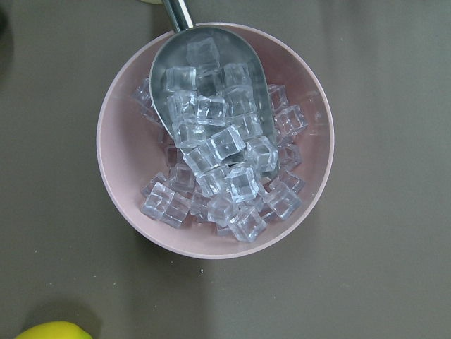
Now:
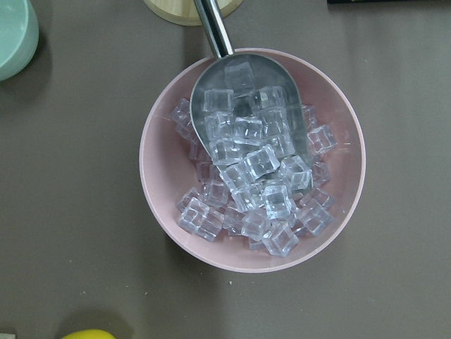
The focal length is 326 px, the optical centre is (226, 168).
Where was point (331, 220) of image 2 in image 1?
[300, 203]
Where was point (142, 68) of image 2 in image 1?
[108, 48]
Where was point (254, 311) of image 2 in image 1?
[227, 299]
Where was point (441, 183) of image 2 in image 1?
[418, 166]
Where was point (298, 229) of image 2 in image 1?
[268, 214]
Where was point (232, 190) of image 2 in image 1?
[196, 173]
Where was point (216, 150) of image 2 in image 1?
[179, 132]
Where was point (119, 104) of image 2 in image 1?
[84, 87]
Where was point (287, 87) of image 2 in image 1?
[252, 64]
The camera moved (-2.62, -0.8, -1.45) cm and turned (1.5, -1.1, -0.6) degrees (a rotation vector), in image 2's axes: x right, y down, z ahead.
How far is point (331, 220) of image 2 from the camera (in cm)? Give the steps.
Same point in image 1: (300, 203)
Lens distortion: small
Corrected for the turn = (300, 203) rotated by (-1.5, 1.1, 0.6) degrees = (306, 213)
Parallax in x = 306 - 331 = -25 px
Pixels from centre = 306 - 226 = 80 px
Depth = (focal length · move right - pixels from centre · move ahead) / parallax = (326 · (-2.62) - 80 · (-1.45)) / (-25) = (-854.12 - (-116)) / (-25) = -738.12 / (-25) = 29.5 cm
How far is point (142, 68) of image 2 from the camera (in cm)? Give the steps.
Same point in image 1: (108, 48)
Lens distortion: small
Corrected for the turn = (108, 48) rotated by (-1.5, 1.1, 0.6) degrees = (117, 57)
Parallax in x = 117 - 142 = -25 px
Pixels from centre = 117 - 226 = -109 px
Depth = (focal length · move right - pixels from centre · move ahead) / parallax = (326 · (-2.62) - (-109) · (-1.45)) / (-25) = (-854.12 - 158.05) / (-25) = -1012.17 / (-25) = 40.5 cm
